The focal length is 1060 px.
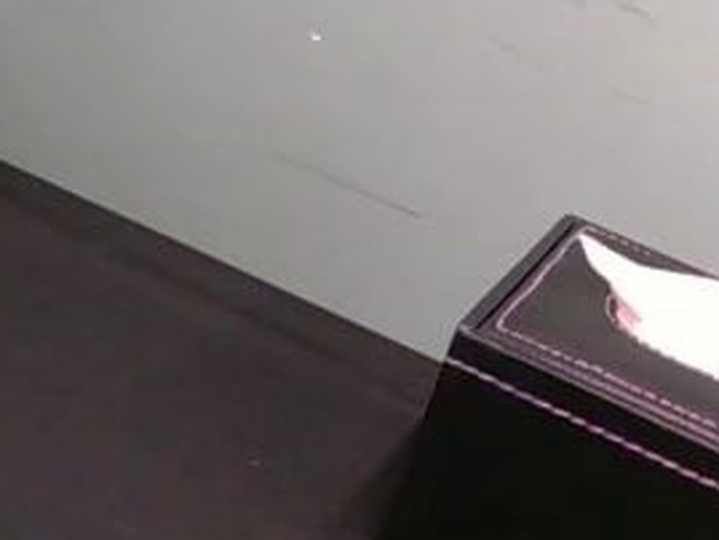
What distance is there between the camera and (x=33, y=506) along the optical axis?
0.321m

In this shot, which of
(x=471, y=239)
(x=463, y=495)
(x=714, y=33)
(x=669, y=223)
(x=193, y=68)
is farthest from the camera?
(x=193, y=68)

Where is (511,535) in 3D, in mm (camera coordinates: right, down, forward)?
(44, 77, 300)

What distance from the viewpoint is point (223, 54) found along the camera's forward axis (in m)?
0.762

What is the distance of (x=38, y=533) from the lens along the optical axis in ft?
1.025

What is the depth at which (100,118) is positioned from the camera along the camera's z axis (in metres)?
0.822

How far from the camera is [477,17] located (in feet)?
2.230

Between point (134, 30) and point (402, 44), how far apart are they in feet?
0.681

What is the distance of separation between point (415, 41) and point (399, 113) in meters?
0.050

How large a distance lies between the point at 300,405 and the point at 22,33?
0.531 meters

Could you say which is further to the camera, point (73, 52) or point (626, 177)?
point (73, 52)

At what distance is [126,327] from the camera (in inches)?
16.64

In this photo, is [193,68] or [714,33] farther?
[193,68]

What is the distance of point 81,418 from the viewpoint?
36.5 centimetres

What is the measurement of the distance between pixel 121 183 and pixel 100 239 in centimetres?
36.4

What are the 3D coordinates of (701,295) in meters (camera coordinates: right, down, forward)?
(0.108, 0.008, 0.324)

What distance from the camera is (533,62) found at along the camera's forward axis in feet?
2.209

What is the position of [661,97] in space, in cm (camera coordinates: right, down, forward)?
(18.7, -10.6, 64.5)

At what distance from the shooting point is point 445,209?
0.729 meters

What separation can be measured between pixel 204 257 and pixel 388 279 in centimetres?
28.9

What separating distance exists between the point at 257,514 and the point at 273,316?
5.11 inches

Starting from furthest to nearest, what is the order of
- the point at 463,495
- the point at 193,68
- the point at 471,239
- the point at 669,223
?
the point at 193,68 > the point at 471,239 > the point at 669,223 > the point at 463,495

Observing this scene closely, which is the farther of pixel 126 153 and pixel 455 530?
pixel 126 153
